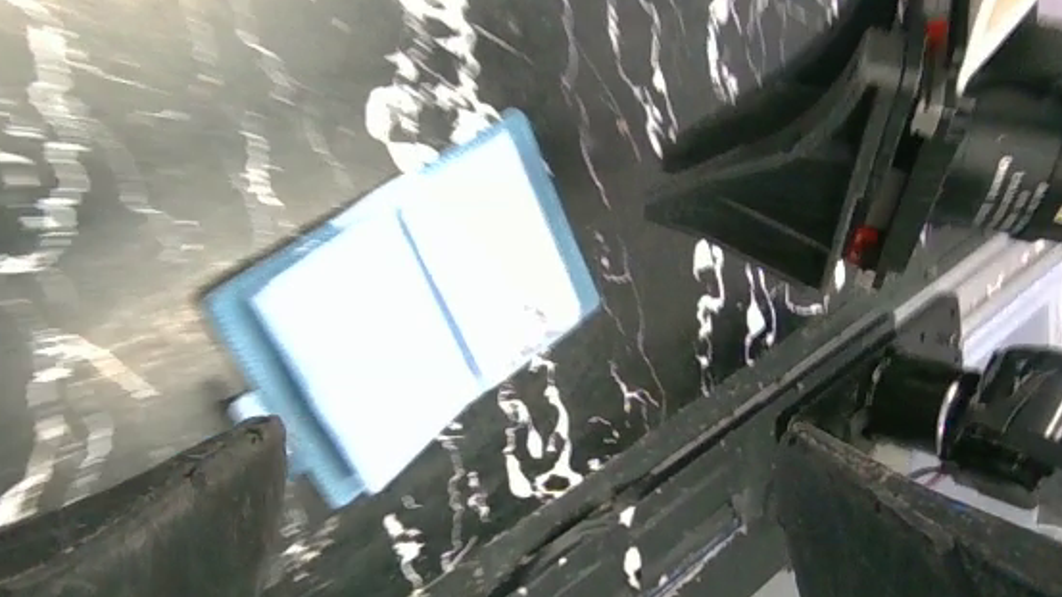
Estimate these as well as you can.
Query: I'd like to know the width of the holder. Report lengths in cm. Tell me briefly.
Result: Around 10.0 cm, I'd say.
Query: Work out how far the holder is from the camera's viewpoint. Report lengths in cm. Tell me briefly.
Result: About 34.7 cm from the camera.
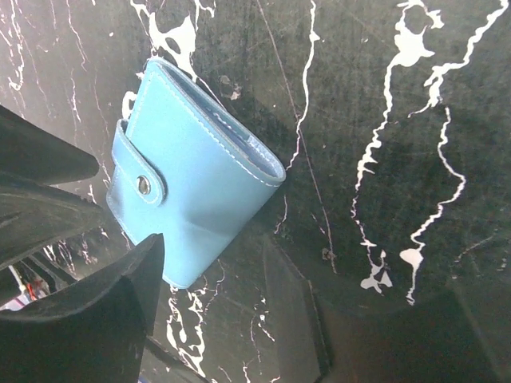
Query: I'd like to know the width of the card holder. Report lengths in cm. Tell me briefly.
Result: Around 8.3 cm, I'd say.
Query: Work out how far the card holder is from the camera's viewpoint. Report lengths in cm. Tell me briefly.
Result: About 14.7 cm from the camera.
